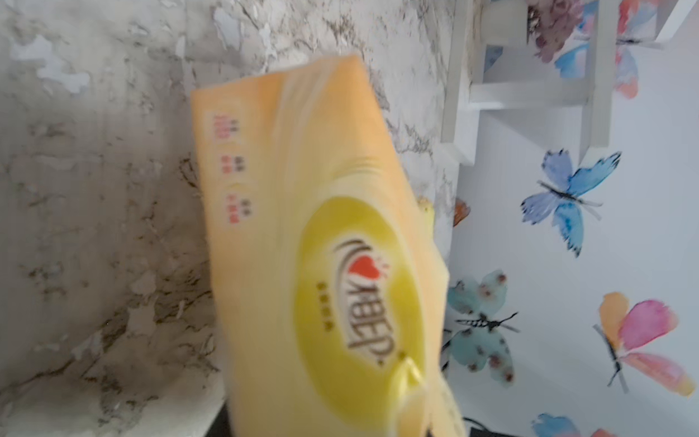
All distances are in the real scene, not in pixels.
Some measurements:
Distance between the spot at pixel (609, 107) and the spot at pixel (526, 407) please
39.0 cm
For the log: distance between the spot at pixel (474, 37) and the spot at pixel (404, 30)?
23.2 cm
Checking: how far is the spot at pixel (526, 407) from my camera right now?
57.0 cm
Say the depth of the spot at pixel (404, 30).
31.5 cm
distance from camera to the spot at pixel (507, 203)?
59.9 cm
